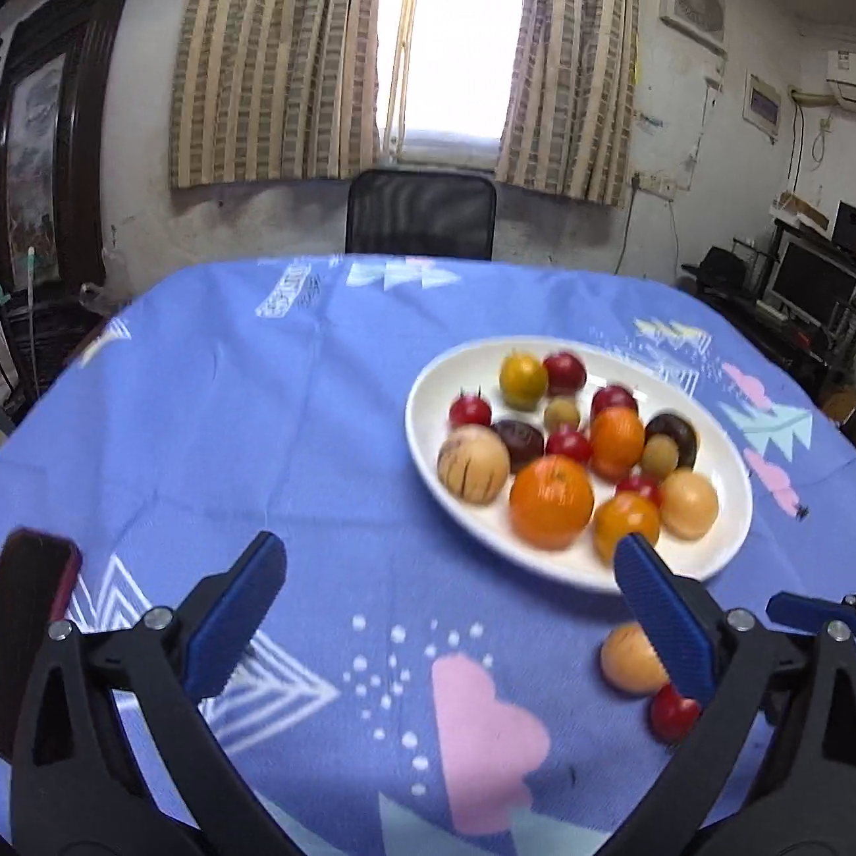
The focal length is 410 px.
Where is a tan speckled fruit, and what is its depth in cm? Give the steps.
Location: (472, 459)
Edge pixels: (442, 446), (505, 481)
Apparent size = √((505 − 442)² + (481 − 446)²) = 72 px
True size ≈ 4.0 cm
Distance = focal length × true size ÷ apparent size = 410 × 4.0 ÷ 72 = 22.8 cm
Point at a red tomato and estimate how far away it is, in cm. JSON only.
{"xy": [567, 441], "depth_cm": 25.0}
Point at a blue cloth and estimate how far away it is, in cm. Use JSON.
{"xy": [241, 402], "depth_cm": 28.6}
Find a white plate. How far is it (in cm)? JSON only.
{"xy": [468, 367], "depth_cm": 32.2}
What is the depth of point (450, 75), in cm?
95.8
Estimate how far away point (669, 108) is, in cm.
103.3
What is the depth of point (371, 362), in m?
0.36
